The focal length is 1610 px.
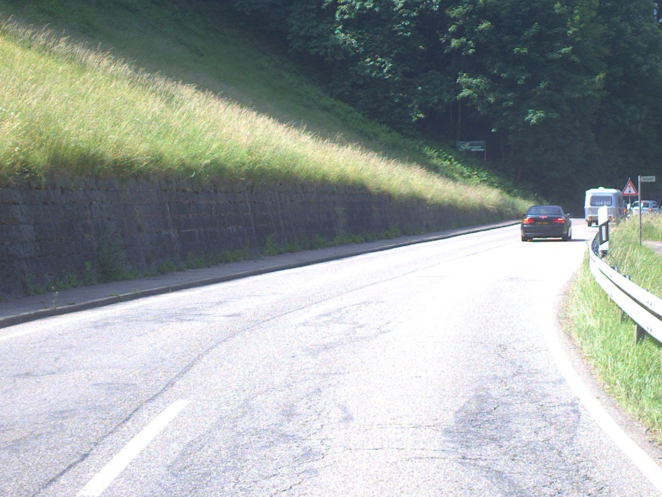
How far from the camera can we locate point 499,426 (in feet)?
35.9

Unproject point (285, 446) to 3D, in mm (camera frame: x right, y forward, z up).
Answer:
(-289, 10181, -1244)

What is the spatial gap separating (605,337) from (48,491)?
8445mm

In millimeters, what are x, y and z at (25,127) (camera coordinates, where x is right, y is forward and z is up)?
(-4967, 26189, 1948)

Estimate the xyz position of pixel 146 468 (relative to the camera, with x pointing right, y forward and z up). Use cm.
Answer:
(-107, 939, -127)

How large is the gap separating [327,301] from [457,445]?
13665mm

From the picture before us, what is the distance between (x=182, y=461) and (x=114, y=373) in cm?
509

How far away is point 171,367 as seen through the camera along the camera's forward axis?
49.1ft

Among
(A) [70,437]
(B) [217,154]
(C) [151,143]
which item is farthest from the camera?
(B) [217,154]

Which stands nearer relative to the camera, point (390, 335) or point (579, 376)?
point (579, 376)

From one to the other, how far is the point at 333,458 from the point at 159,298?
1624cm

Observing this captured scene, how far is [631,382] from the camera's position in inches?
495

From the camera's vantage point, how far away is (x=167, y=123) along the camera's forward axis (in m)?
39.1

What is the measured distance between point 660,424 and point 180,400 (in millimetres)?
3763

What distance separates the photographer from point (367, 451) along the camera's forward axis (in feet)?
32.4

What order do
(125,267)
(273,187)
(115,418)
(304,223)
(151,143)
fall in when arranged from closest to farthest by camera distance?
1. (115,418)
2. (125,267)
3. (151,143)
4. (273,187)
5. (304,223)

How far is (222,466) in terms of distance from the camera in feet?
31.4

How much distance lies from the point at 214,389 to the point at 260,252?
89.3 ft

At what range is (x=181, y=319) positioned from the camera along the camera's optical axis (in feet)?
68.8

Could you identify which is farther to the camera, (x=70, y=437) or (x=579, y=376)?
(x=579, y=376)

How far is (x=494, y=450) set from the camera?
32.5ft

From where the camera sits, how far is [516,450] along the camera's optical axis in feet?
32.7

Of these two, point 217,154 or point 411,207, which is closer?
point 217,154
